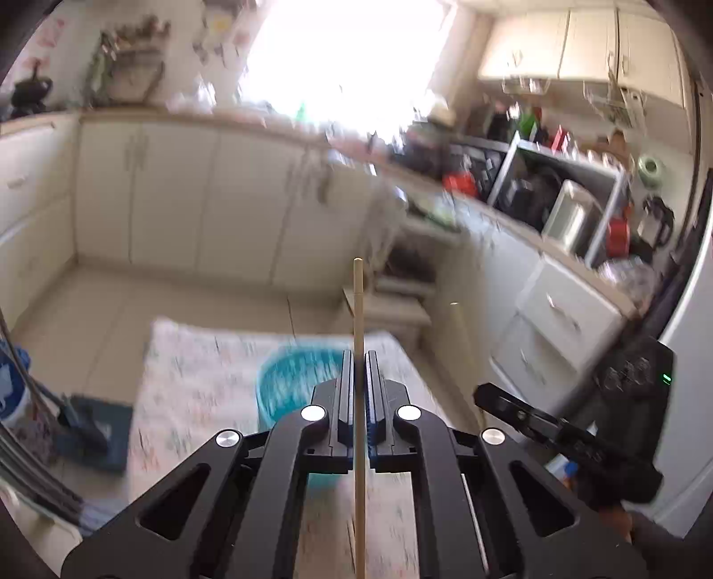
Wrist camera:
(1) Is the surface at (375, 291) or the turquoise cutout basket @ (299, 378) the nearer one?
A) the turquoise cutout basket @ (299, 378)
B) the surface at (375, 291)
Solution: A) the turquoise cutout basket @ (299, 378)
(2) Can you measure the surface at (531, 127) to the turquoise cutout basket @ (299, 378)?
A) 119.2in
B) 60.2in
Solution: B) 60.2in
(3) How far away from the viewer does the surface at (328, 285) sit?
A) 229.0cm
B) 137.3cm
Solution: B) 137.3cm
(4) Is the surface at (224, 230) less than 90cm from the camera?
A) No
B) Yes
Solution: A) No
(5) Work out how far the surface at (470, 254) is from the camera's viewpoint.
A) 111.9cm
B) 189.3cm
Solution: A) 111.9cm
